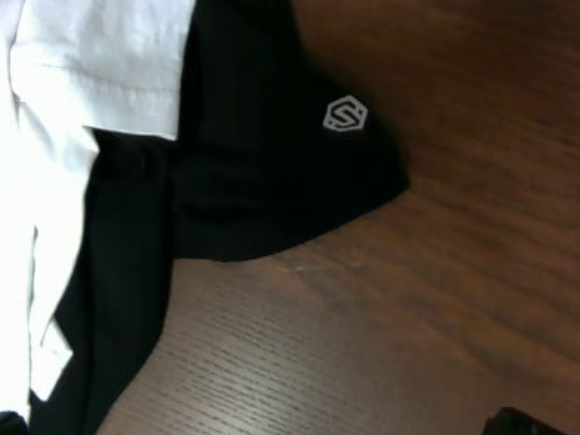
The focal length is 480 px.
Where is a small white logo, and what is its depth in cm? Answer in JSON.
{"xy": [347, 112], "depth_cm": 20.6}
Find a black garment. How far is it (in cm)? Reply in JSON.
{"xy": [226, 193], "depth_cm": 21.1}
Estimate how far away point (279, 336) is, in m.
0.23
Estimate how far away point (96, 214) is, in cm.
21.9
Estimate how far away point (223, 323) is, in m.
0.23
